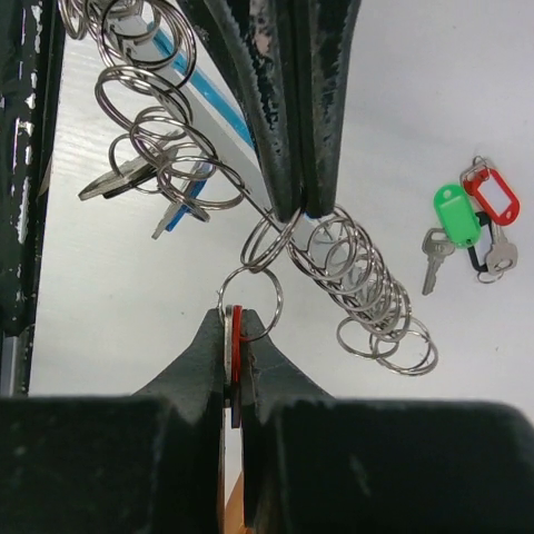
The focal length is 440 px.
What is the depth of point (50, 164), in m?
0.285
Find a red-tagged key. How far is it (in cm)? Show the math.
Location: (481, 180)
Endpoints: (480, 203), (504, 180)
Apparent size = sqrt((504 - 480)**2 + (203 - 180)**2) = 33 px
True size ~ 2.3 cm
Depth = focal length * true size / apparent size = 440 * 2.3 / 33 = 30.7 cm
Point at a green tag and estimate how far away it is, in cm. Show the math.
Location: (452, 200)
Endpoints: (444, 185), (469, 246)
Apparent size = sqrt((469 - 444)**2 + (246 - 185)**2) = 66 px
True size ~ 4.8 cm
Depth = focal length * true size / apparent size = 440 * 4.8 / 66 = 32.0 cm
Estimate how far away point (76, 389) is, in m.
0.350
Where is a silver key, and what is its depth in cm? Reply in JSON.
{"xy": [501, 258], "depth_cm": 31.7}
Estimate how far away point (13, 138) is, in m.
0.275
